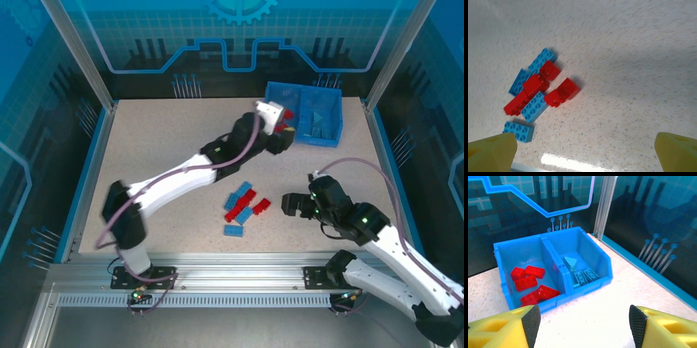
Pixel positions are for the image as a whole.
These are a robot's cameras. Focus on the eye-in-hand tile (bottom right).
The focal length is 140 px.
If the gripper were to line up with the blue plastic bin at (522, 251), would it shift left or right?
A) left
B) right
A
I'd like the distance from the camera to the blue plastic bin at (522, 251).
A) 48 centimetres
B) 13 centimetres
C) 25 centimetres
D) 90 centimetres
A
